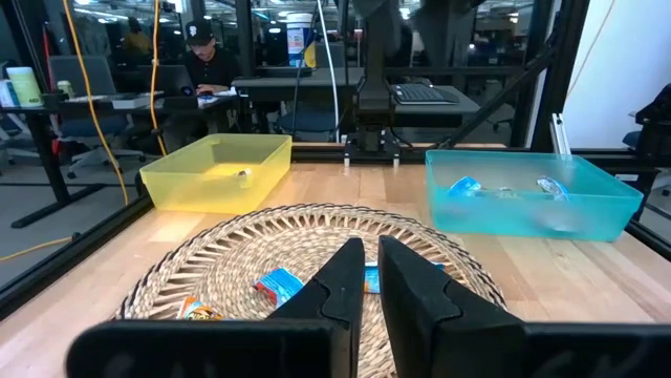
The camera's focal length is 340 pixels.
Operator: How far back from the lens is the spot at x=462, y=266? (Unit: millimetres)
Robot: 395
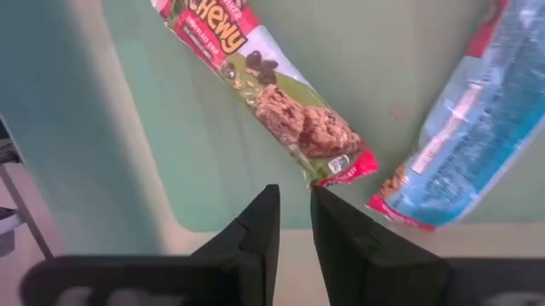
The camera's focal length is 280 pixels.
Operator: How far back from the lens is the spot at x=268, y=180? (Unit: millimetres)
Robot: 167
